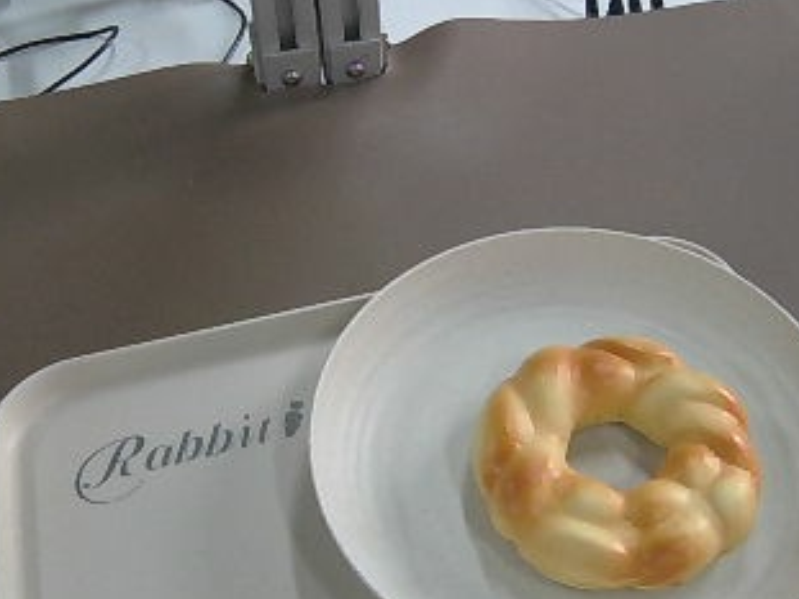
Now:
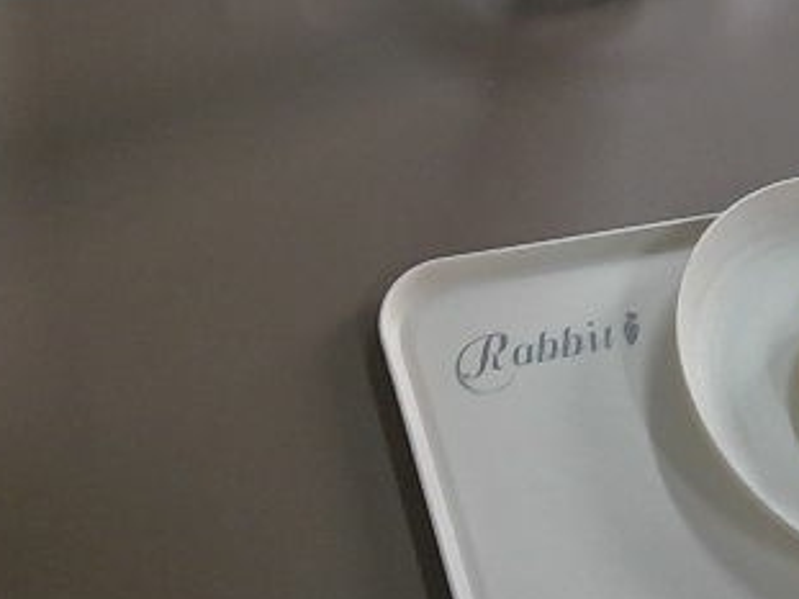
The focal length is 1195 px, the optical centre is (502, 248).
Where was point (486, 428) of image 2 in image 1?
[99, 539]
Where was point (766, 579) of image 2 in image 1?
out of view
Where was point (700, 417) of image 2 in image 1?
[323, 502]
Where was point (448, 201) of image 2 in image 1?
[113, 303]
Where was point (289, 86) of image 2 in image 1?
out of view
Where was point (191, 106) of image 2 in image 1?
out of view
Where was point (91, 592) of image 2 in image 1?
out of view
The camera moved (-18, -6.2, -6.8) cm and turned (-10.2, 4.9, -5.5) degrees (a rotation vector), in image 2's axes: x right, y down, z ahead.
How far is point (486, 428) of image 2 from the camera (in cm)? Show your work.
Match in image 1: (99, 539)
Lens distortion: small
With the camera's turn undone = (99, 539) rotated by (10.2, -4.9, 5.5) degrees = (-23, 282)
Disparity in x = -23 − 486 = -509 px
Pixels from centre = -23 − 502 = -525 px
Depth = (focal length × move right − pixels from centre × move ahead) / disparity = (1195 × (-18) − (-525) × (-6.8)) / (-509) = (-21510 − 3570) / (-509) = -25080 / (-509) = 49.3 cm
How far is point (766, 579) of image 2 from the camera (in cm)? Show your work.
Match in image 1: out of view, so can't triangulate
Estimated depth ≈ 47.3 cm
